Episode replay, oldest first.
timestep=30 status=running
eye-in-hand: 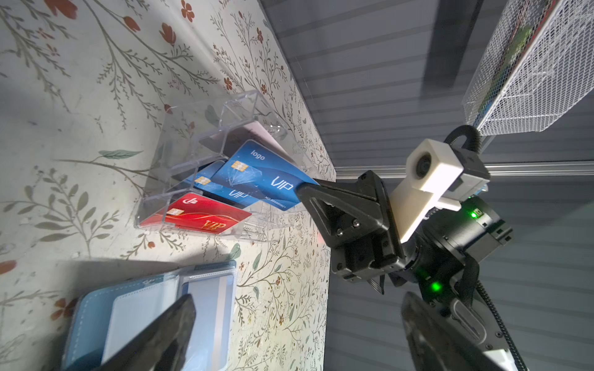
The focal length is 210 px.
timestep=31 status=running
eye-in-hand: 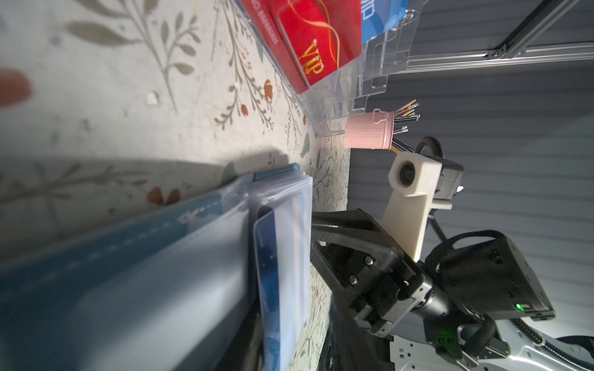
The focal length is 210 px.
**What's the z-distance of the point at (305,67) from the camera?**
About 0.141 m.

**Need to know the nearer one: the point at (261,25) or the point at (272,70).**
The point at (261,25).

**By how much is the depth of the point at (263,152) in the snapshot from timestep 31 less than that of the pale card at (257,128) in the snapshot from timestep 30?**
0.033 m.

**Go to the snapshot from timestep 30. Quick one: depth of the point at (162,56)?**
About 0.187 m.

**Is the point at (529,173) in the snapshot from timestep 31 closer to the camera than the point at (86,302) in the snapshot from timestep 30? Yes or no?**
No.

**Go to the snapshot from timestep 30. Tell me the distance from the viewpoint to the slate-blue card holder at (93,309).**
About 0.126 m.

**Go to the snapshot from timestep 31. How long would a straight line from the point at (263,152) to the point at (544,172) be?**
About 0.912 m.

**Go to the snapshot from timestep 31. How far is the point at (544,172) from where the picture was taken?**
About 0.625 m.

